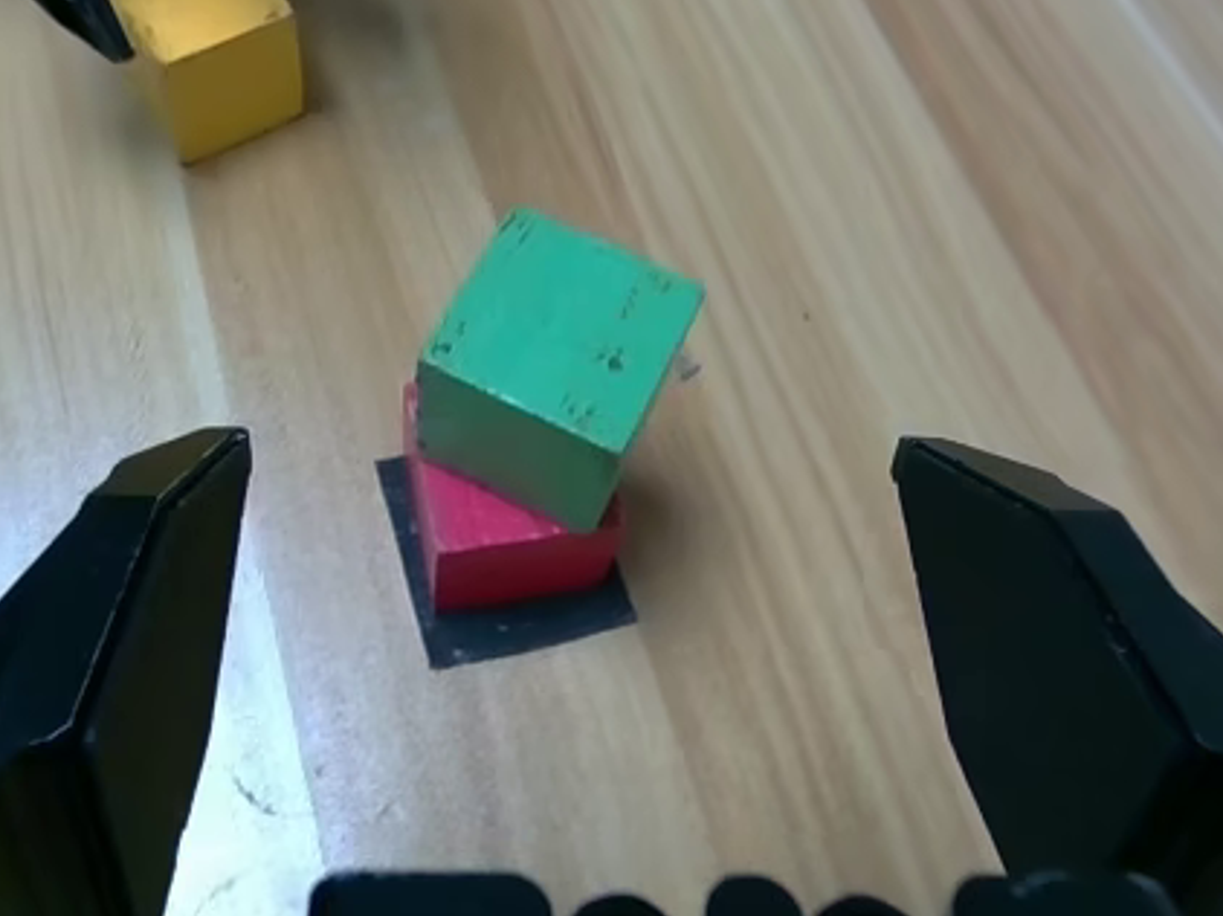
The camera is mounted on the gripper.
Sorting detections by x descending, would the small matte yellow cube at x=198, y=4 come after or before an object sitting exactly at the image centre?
after
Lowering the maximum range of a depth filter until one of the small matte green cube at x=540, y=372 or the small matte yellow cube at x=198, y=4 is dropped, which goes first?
the small matte yellow cube
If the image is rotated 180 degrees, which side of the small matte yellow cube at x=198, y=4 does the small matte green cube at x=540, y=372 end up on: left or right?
left
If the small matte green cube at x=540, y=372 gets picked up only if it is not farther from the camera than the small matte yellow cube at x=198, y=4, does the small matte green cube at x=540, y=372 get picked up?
yes
